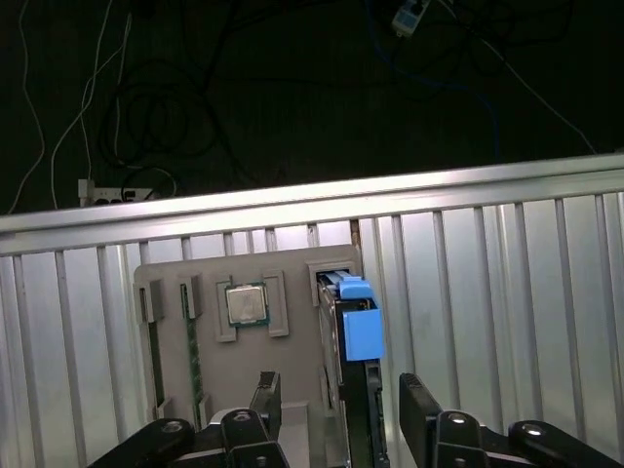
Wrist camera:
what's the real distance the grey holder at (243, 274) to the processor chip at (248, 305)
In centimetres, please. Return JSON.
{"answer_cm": 2.9}
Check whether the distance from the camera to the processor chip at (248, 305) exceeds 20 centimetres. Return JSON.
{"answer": true}
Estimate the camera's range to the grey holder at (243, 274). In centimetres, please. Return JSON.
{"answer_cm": 35.3}
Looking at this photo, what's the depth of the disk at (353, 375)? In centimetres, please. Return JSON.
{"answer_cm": 20.9}
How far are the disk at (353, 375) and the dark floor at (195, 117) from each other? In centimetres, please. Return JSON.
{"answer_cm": 114.7}
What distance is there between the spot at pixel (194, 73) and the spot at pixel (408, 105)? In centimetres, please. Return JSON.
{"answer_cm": 67.2}
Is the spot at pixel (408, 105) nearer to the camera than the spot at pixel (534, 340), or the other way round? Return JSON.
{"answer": "spot at pixel (534, 340)"}
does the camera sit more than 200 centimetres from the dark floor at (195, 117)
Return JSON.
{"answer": false}
